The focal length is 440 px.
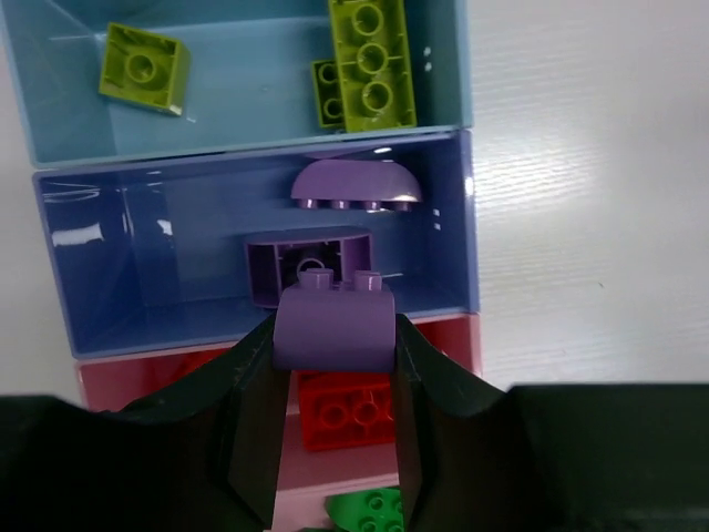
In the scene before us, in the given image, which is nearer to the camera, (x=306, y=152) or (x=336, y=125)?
(x=306, y=152)

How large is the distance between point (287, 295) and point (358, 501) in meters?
0.18

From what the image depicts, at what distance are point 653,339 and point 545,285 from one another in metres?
0.08

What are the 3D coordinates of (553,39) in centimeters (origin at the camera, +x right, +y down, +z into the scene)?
(10.7, -12.5, 23.7)

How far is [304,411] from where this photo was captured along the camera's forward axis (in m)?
0.21

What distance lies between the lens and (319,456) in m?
0.21

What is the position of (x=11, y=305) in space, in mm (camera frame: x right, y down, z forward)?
(-190, 21, 235)

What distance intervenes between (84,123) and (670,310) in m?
0.34

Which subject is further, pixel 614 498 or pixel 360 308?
pixel 360 308

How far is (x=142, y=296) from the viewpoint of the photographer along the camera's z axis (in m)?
0.23

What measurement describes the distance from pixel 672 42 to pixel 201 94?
0.861 ft

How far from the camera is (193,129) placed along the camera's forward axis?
0.22m

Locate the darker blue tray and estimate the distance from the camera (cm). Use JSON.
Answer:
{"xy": [145, 261], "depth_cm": 23.3}

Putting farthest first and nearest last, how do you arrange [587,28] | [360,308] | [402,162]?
[587,28] > [402,162] > [360,308]

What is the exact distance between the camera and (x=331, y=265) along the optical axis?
20.3 centimetres

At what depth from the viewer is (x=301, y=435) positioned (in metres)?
0.23

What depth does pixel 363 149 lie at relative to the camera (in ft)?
0.58

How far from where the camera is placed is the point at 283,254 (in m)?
0.20

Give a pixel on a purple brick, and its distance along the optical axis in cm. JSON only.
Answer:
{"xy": [334, 321], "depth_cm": 11.3}
